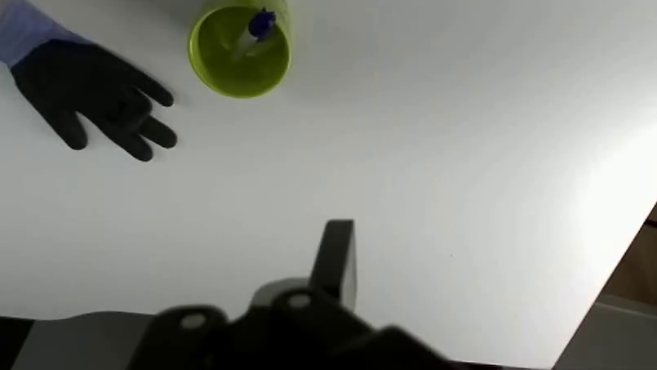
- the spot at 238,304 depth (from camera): 81.8 centimetres
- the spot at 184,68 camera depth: 63.0 centimetres
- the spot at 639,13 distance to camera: 61.1 centimetres
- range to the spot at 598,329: 179.5 centimetres
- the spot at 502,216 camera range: 75.9 centimetres
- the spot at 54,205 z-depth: 71.9 centimetres
